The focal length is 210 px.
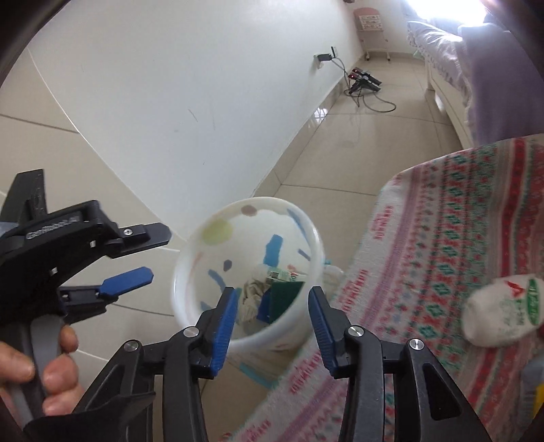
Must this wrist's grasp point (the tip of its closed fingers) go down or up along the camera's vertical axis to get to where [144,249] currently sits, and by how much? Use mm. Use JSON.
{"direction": "up", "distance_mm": 28}

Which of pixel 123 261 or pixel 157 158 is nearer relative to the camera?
pixel 123 261

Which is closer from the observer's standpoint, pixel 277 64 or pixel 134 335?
pixel 134 335

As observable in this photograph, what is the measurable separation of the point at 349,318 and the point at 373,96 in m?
1.365

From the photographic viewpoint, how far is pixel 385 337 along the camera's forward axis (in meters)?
0.115

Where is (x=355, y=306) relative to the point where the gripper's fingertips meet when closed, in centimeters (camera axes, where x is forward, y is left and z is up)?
(0.6, -5.7, -1.2)

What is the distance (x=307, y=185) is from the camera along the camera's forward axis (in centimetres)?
70.5

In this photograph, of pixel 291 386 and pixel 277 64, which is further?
pixel 277 64

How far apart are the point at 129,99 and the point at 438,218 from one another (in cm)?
52.5

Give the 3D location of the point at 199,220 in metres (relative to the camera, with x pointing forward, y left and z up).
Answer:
(0.516, 0.190, 0.045)

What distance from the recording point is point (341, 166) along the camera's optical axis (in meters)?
0.703

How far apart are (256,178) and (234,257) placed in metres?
0.410

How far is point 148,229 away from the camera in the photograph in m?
0.137

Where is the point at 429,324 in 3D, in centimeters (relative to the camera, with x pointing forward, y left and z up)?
(10.5, -10.8, -6.0)

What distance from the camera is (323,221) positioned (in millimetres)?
599

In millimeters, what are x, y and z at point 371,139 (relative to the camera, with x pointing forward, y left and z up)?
(734, -410, 410)

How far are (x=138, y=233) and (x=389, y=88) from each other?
158.8cm

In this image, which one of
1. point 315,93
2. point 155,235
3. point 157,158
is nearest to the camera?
point 155,235

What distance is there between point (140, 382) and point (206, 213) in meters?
0.512

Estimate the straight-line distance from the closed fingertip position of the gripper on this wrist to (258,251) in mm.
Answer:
190

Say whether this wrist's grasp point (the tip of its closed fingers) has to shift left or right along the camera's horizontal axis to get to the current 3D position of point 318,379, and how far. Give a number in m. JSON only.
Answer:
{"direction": "right", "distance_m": 0.029}

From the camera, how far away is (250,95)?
1.789 ft

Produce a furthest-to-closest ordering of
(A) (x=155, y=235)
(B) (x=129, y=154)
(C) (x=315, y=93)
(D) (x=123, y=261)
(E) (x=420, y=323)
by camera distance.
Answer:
1. (C) (x=315, y=93)
2. (B) (x=129, y=154)
3. (D) (x=123, y=261)
4. (A) (x=155, y=235)
5. (E) (x=420, y=323)

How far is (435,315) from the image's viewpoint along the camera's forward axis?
10.7cm

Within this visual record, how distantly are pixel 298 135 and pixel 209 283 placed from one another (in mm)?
729

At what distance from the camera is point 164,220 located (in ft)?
1.417

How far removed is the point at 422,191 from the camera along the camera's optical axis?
0.161 m
